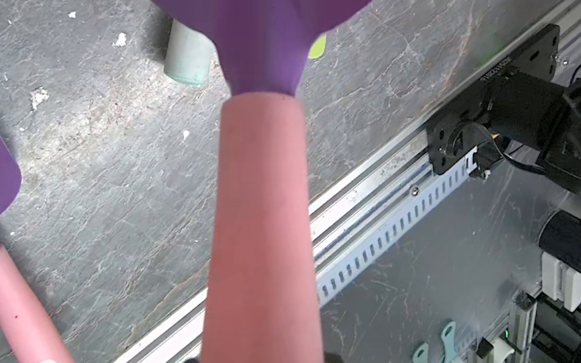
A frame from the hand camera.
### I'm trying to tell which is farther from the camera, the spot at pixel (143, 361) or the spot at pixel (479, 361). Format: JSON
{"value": "spot at pixel (479, 361)"}

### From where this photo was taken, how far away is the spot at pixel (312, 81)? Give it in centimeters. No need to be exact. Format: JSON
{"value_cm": 32}

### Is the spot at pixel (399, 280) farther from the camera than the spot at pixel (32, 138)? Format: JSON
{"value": true}

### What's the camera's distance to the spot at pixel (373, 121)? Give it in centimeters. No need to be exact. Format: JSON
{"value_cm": 38}

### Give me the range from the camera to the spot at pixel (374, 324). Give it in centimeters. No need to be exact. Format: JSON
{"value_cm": 55}

